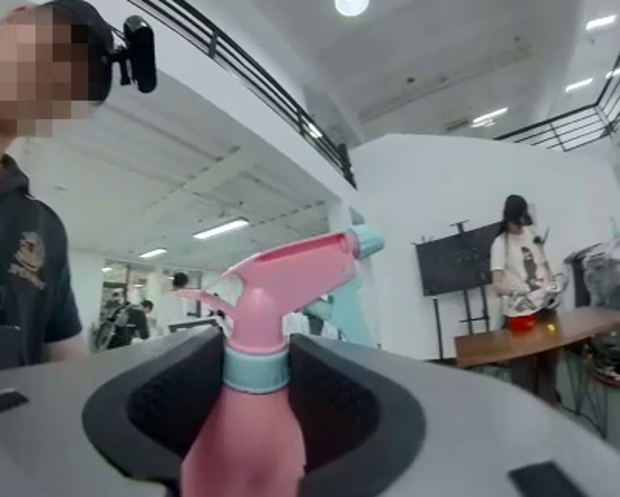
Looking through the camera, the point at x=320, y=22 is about 2.79 m away.
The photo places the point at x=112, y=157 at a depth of 1.58 m.
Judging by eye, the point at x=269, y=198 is 2.87 m from the camera.
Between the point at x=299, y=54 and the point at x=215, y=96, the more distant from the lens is the point at x=299, y=54.
